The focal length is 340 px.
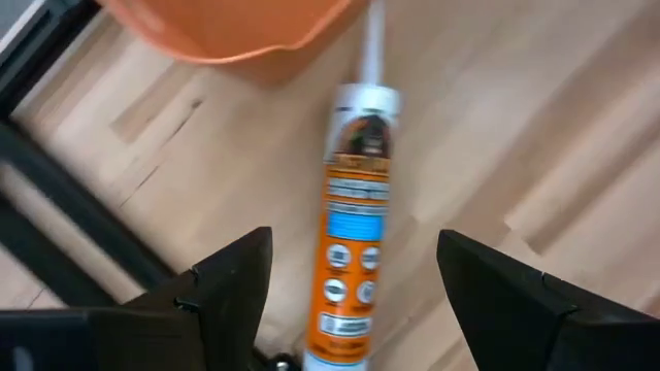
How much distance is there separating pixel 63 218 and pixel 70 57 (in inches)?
5.18

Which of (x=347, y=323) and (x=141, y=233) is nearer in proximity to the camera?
(x=347, y=323)

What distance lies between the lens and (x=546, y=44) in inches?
10.10

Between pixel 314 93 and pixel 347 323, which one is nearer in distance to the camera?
pixel 347 323

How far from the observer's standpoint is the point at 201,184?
0.899 feet

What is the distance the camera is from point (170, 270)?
0.913 ft

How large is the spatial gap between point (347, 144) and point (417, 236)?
10.0cm

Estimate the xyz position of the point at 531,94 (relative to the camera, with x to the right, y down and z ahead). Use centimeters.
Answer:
(15.6, -7.4, 26.0)

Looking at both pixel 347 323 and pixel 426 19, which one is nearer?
pixel 347 323

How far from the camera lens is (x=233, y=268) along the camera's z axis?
0.074m

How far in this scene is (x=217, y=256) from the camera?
0.267 ft

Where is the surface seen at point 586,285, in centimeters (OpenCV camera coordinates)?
(20.7, 7.9, 26.9)

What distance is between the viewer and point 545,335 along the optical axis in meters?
0.062

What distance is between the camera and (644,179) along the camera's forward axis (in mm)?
261

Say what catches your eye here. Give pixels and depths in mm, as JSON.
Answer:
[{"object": "orange tube", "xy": [353, 217], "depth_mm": 228}]

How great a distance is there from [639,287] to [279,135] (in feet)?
1.034

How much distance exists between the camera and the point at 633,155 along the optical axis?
26.0 cm

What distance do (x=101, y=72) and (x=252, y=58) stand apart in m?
0.151
